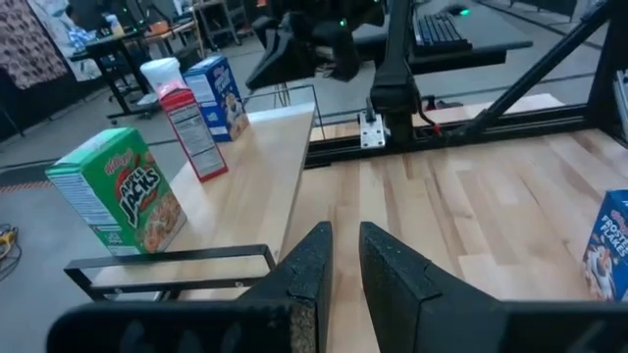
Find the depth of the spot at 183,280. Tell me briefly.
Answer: I'd say 0.30 metres.
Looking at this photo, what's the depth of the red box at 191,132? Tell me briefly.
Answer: The red box at 191,132 sits about 0.40 metres away.
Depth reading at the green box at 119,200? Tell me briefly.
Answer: It's 0.29 metres away.
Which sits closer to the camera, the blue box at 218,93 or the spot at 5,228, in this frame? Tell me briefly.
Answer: It's the blue box at 218,93.
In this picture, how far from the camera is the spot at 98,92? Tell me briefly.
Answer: 5.21 metres, roughly.
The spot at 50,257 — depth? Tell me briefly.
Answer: Estimated at 2.06 metres.
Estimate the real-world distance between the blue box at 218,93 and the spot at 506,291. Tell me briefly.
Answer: approx 0.48 metres
